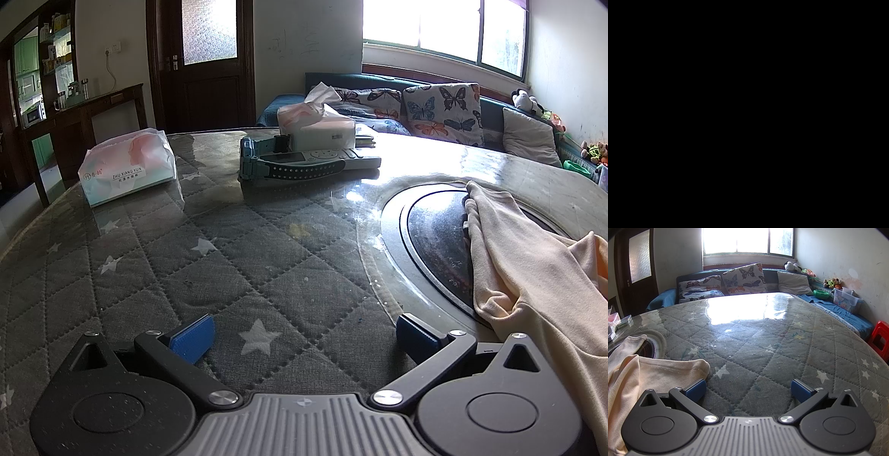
The image puts the spot at pixel (790, 387) at a depth of 0.144 m.
The image puts the spot at pixel (653, 385) at a depth of 0.144 m.
The image puts the spot at pixel (855, 342) at a depth of 0.243 m.
The image puts the spot at pixel (644, 298) at a depth of 1.633 m.
The image puts the spot at pixel (737, 329) at a depth of 0.273 m.
The image puts the spot at pixel (673, 336) at a depth of 0.256 m.
The distance of the spot at pixel (772, 275) from the spot at pixel (790, 387) is about 2.150 m.
